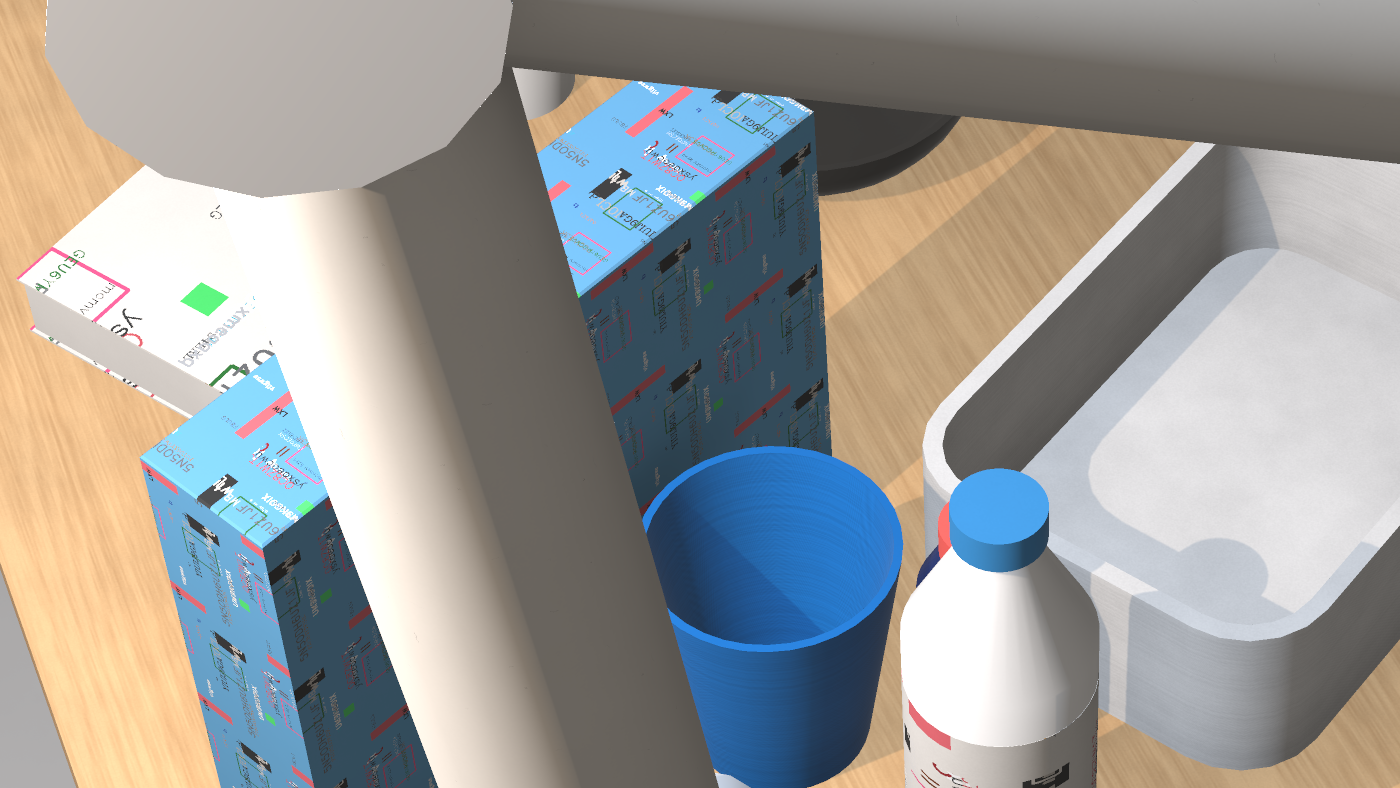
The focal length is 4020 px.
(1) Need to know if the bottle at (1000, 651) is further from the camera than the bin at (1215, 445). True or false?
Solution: False
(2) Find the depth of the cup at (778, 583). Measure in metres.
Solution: 1.40 m
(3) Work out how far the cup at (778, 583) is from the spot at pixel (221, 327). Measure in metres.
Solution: 0.25 m
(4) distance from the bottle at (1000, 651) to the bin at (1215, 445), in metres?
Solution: 0.27 m
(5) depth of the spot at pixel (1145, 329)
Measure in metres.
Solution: 1.50 m
